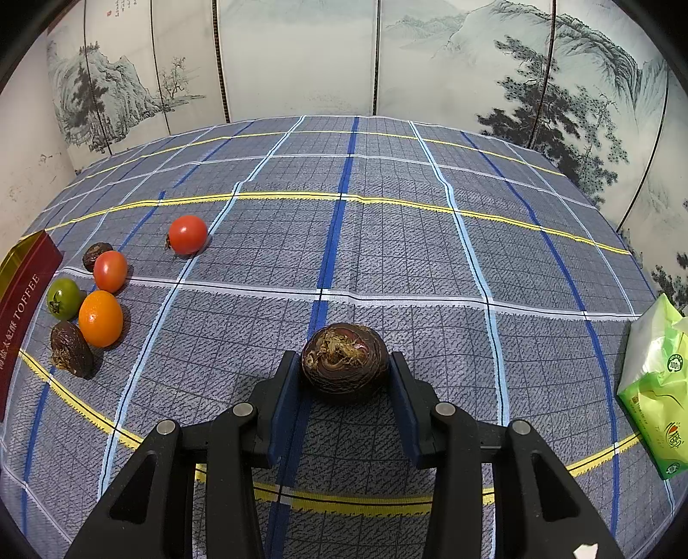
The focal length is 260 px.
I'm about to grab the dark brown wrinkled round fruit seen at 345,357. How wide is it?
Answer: 3.7 centimetres
